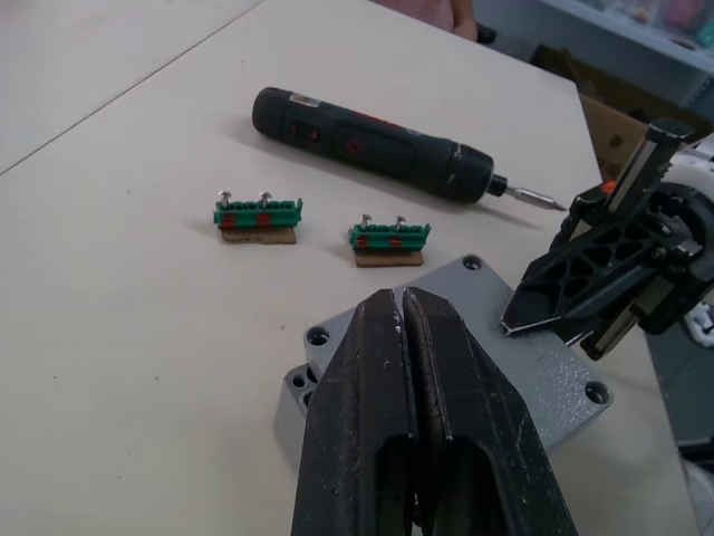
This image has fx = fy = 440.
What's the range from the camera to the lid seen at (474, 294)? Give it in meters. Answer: Around 0.15m.
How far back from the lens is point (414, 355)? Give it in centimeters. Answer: Estimated at 7cm.
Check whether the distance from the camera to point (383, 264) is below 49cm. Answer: yes
